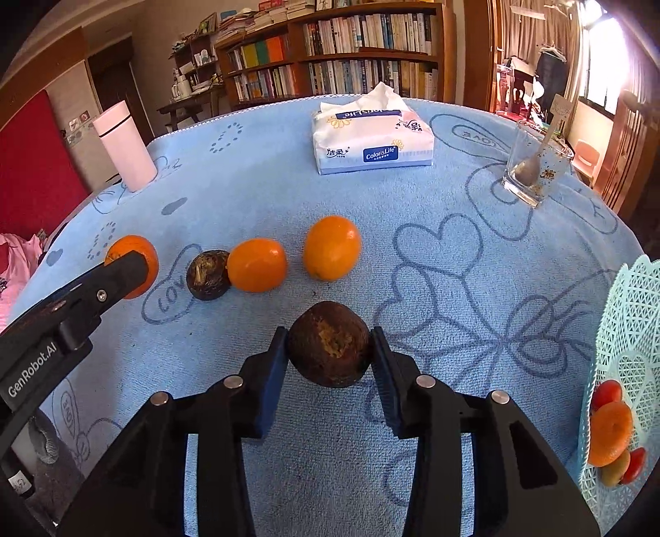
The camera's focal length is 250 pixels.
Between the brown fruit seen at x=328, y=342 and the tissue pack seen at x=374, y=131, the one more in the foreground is the brown fruit.
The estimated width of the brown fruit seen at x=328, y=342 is 39 millimeters.
